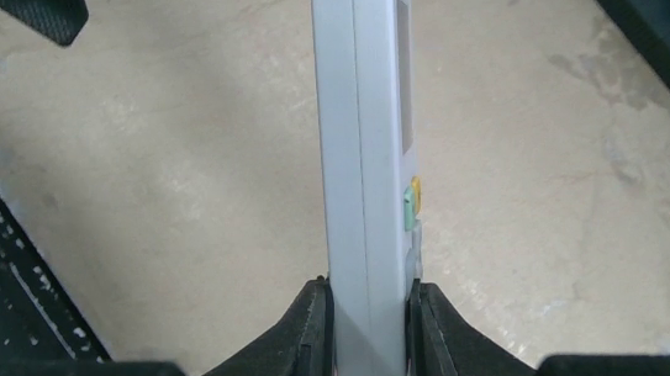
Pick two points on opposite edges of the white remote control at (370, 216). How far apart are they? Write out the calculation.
Real size ≈ 2.2 cm
Endpoints: (325, 219), (415, 215)
Size in the image = √((415 - 325)² + (219 - 215)²) = 90 px
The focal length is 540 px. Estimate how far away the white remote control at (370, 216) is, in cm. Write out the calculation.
Depth = focal length × real size / size in the image = 540 × 2.2 / 90 = 13.2 cm
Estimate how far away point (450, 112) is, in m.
0.382
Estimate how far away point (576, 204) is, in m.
0.391
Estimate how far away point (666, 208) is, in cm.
41.4
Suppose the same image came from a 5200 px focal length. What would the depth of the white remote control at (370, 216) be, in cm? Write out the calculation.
Depth = focal length × real size / size in the image = 5200 × 2.2 / 90 = 127.1 cm
